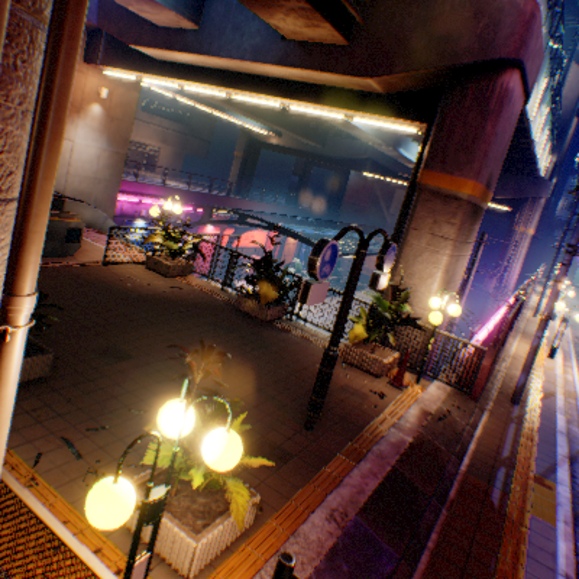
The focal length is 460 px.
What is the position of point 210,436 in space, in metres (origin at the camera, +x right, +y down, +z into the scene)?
(-0.56, 1.01, 3.34)

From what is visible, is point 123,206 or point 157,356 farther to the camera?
point 123,206

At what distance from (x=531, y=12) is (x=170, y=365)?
1090 cm

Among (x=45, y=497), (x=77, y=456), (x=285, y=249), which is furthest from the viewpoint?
(x=285, y=249)

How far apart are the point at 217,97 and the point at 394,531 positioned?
3106 cm

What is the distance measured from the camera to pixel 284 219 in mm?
33052

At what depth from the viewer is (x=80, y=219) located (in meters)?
13.3

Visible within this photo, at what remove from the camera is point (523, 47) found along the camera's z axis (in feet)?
33.6

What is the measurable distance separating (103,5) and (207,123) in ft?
154

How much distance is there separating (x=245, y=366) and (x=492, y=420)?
5.78 m

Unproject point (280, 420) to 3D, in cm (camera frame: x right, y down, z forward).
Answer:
(-16, 211, 781)

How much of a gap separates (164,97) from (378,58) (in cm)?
4890

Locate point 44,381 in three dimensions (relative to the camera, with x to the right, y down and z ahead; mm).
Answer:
(-3658, 1335, 7003)

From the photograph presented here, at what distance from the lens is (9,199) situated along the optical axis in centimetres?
211

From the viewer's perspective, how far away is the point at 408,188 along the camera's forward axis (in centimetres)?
1290

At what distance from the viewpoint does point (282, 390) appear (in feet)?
29.2

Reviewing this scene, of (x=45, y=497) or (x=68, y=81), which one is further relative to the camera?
(x=45, y=497)

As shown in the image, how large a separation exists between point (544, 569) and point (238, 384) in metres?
5.19

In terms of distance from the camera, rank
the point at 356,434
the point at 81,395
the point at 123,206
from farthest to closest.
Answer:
1. the point at 123,206
2. the point at 356,434
3. the point at 81,395

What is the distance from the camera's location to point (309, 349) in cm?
1134

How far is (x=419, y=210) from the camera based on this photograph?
12037mm

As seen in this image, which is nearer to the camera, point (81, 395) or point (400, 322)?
point (81, 395)

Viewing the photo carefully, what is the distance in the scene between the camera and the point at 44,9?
6.30 feet
